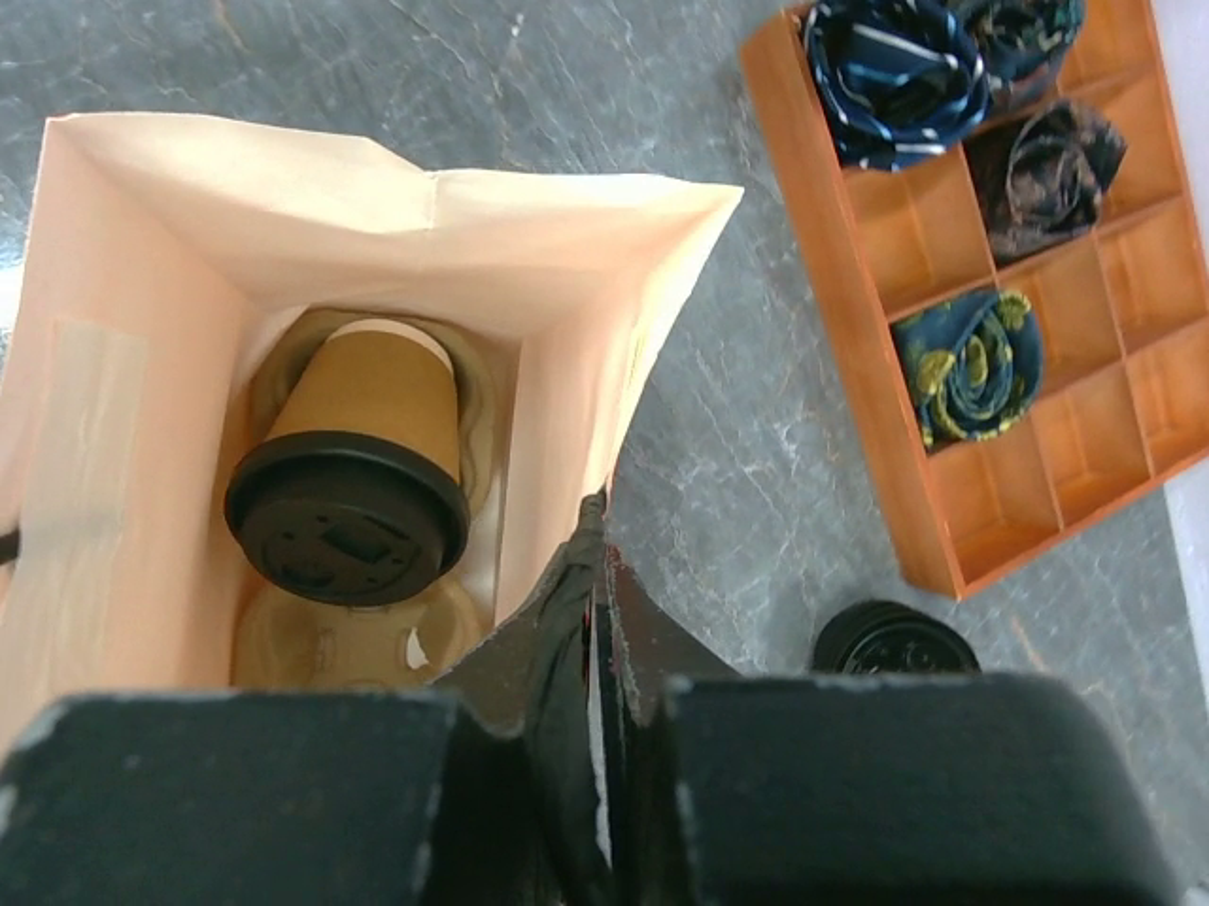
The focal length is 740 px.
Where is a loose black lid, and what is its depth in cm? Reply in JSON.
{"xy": [894, 644], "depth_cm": 43.7}
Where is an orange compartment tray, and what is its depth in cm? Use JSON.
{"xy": [945, 284], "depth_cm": 45.9}
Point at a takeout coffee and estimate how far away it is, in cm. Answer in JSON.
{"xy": [350, 506], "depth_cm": 21.8}
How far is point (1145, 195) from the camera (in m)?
0.49
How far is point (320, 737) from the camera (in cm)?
3.3
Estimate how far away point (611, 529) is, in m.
0.42
